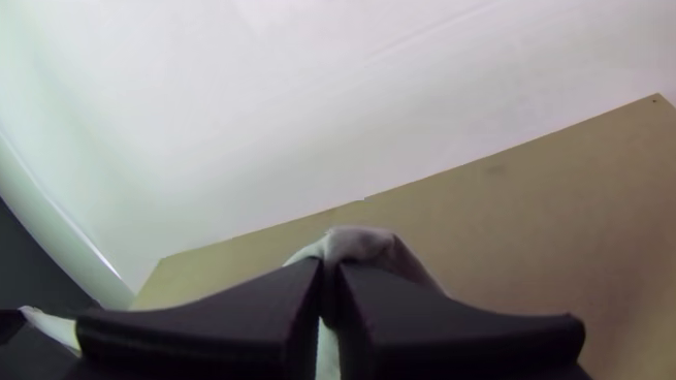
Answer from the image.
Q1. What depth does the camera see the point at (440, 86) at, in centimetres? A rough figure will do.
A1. The point at (440, 86) sits about 49 cm away.

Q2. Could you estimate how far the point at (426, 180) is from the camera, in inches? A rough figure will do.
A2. About 22 in from the camera.

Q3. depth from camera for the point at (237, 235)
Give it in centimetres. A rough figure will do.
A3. The camera is 77 cm from the point at (237, 235).

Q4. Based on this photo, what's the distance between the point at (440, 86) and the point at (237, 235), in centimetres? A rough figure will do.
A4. Close to 53 cm.

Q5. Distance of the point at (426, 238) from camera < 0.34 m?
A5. nope

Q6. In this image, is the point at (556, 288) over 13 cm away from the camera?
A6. yep

